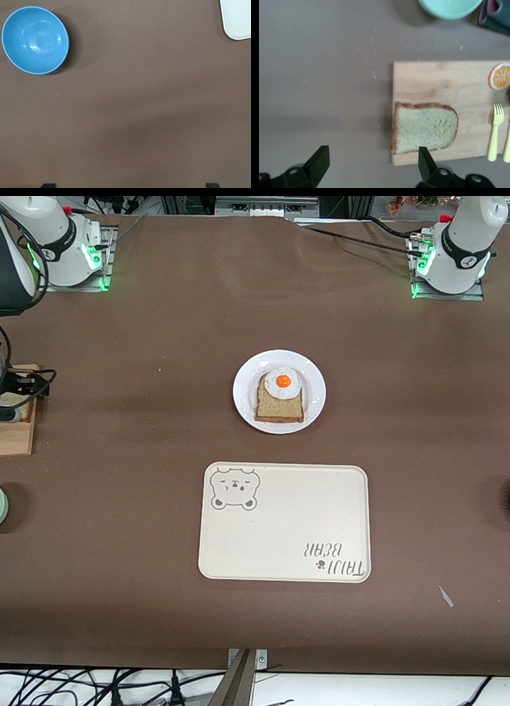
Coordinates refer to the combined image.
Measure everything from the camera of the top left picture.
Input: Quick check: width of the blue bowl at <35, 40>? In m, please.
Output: 0.135 m.
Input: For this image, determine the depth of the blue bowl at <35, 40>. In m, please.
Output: 0.539 m.
